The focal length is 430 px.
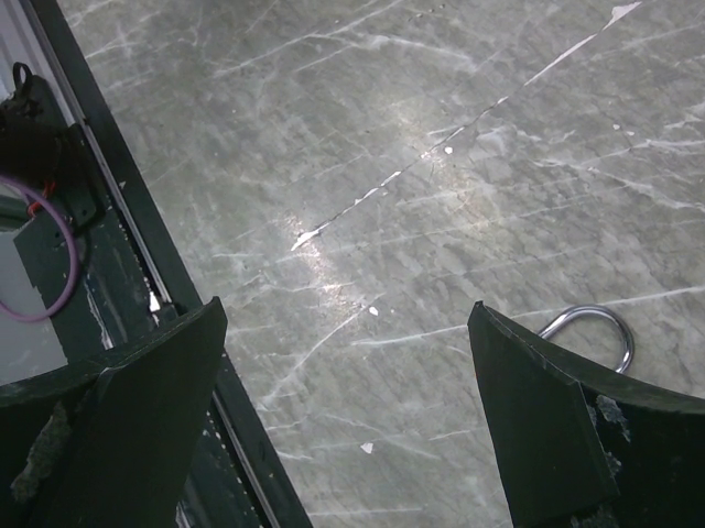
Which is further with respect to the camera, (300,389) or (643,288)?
(300,389)

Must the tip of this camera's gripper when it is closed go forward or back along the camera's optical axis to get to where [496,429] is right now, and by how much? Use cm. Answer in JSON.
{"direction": "back", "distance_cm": 2.8}

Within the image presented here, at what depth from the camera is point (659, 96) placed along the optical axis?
308 mm

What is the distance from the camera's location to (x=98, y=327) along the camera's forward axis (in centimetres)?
42.0

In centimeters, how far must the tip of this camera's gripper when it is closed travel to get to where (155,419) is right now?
6.7

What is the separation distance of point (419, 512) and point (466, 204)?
235mm

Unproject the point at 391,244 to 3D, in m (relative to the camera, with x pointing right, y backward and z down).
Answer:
(0.025, -0.351, -0.014)

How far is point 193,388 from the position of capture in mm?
123

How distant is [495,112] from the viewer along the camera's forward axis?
34.0 cm

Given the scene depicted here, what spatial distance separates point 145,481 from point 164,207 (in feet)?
1.208

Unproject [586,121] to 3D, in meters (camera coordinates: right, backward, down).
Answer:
(0.168, -0.320, -0.104)

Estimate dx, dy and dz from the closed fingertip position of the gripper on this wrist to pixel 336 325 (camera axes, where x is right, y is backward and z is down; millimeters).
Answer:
(-14, -207, 34)

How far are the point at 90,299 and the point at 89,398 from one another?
411 mm

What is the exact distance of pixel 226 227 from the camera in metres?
0.397

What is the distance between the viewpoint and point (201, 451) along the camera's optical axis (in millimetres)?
375

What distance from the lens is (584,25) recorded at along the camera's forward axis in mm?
329

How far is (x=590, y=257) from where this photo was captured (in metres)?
0.308

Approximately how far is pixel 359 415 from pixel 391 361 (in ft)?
0.164

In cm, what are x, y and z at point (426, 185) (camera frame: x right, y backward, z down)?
(5.3, -34.9, -6.1)

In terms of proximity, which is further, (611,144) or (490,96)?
(490,96)

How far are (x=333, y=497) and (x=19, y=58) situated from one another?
595 mm

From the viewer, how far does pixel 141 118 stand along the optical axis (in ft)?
1.454

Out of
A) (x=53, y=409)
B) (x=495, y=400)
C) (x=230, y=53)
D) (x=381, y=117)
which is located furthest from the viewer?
(x=230, y=53)

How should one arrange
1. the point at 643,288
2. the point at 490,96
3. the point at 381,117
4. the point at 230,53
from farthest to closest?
the point at 230,53, the point at 381,117, the point at 490,96, the point at 643,288

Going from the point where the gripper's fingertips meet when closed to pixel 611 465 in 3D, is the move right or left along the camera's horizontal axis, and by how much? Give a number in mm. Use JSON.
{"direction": "right", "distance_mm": 43}

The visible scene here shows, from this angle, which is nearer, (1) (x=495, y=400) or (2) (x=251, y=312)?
(1) (x=495, y=400)

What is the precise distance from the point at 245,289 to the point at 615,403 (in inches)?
13.67
